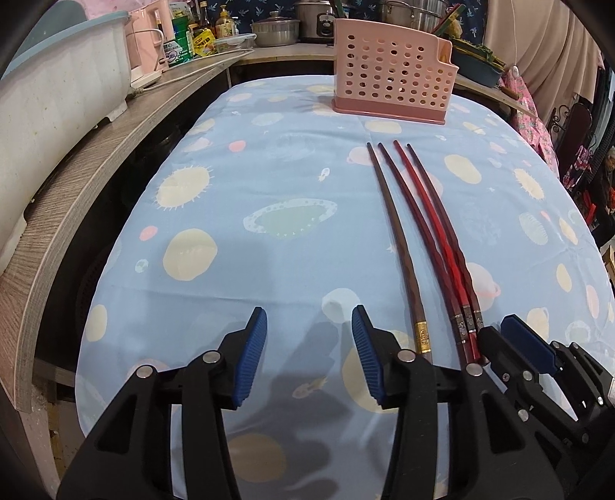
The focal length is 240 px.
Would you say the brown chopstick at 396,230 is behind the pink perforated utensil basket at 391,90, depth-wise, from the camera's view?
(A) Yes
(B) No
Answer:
(B)
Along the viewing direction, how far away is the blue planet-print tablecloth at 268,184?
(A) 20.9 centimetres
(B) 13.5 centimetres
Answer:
(A)
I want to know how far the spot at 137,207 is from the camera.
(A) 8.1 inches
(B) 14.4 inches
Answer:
(A)
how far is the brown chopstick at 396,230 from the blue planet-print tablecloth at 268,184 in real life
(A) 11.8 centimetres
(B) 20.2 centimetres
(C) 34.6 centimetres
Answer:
(A)
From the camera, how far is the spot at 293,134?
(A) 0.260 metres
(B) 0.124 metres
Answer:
(A)
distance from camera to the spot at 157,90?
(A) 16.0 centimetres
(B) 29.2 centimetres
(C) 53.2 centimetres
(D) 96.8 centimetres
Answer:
(B)
